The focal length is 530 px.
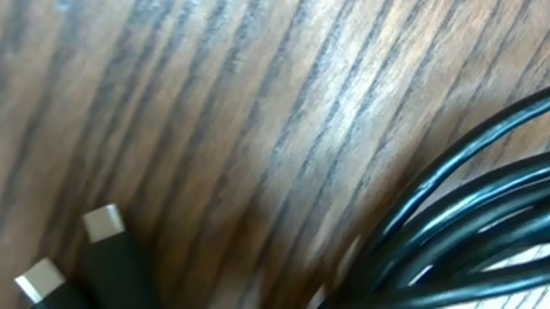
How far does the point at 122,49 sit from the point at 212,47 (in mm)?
19

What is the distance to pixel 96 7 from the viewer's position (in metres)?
0.110

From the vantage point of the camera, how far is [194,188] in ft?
0.382

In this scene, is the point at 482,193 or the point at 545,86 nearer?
the point at 482,193

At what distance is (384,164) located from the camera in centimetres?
12.1

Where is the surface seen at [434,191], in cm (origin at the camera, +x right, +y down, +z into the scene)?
(3.8, 0.9, 12.2)

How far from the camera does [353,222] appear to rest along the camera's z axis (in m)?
0.122

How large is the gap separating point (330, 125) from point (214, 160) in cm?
2.7

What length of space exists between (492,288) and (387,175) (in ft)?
0.118

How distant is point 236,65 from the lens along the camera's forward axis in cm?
11.4

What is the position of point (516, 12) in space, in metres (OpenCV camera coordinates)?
(0.056, -0.033, 0.121)

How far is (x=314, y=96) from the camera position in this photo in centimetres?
11.7

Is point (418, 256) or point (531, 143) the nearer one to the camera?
point (418, 256)

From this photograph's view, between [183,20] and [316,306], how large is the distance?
7.1cm

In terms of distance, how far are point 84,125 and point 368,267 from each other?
67mm

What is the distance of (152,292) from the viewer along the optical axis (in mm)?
111

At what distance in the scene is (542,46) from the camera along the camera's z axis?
0.403 feet

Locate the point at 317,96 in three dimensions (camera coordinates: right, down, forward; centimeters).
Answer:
(1.0, -1.3, 11.7)

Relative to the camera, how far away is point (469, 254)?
10.1cm

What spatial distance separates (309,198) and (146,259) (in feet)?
0.128
